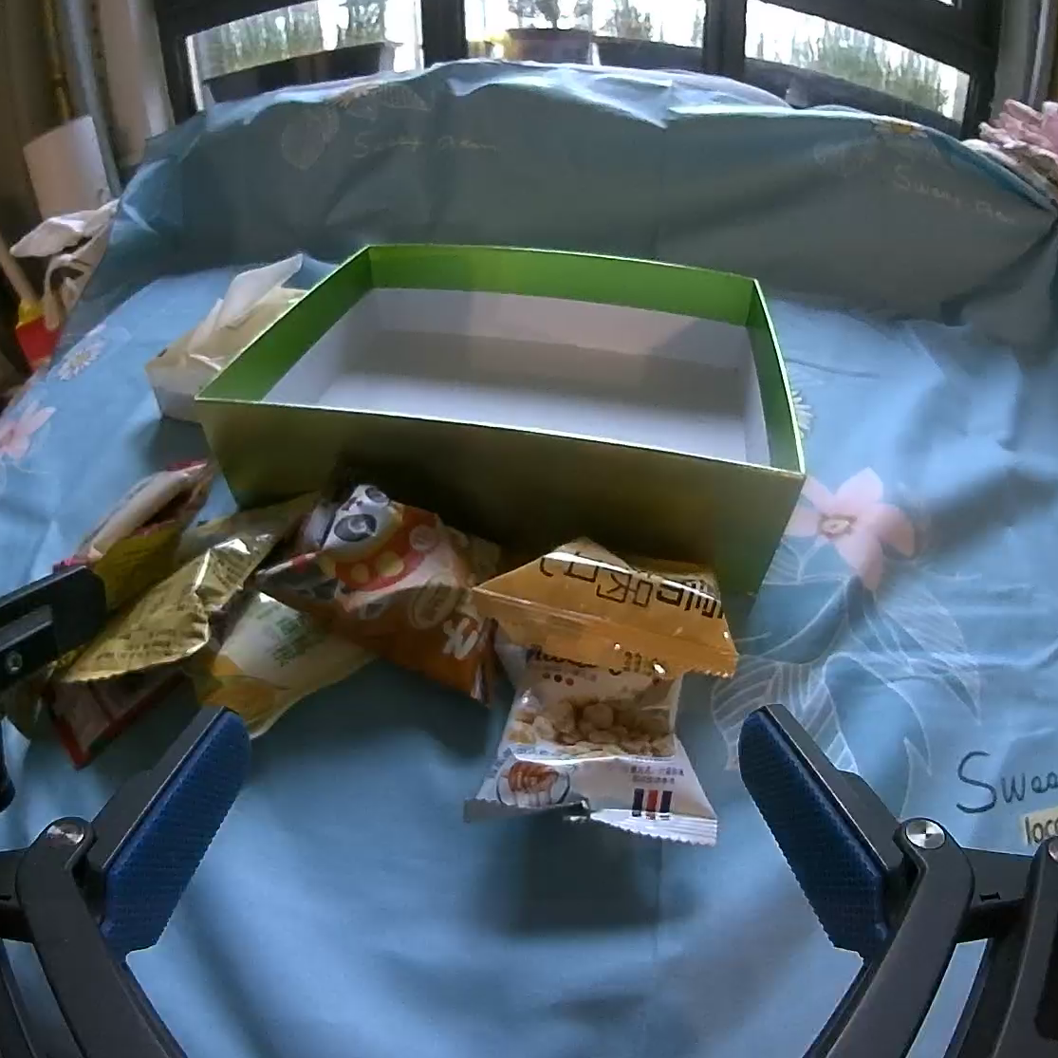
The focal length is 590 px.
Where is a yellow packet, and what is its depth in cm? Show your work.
Position in the image: (593, 607)
Endpoints: (490, 579), (730, 637)
Size in the image = √((730 − 490)² + (637 − 579)²) = 247 px
True size ≈ 7.6 cm
Distance from the camera = focal length × true size ÷ size in the image = 590 × 7.6 ÷ 247 = 18.2 cm
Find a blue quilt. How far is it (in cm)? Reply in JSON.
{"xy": [561, 971], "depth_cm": 14.1}
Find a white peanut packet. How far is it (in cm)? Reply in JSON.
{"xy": [587, 735], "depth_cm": 17.3}
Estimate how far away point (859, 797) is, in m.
0.072
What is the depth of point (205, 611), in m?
0.202
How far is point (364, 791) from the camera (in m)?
0.188
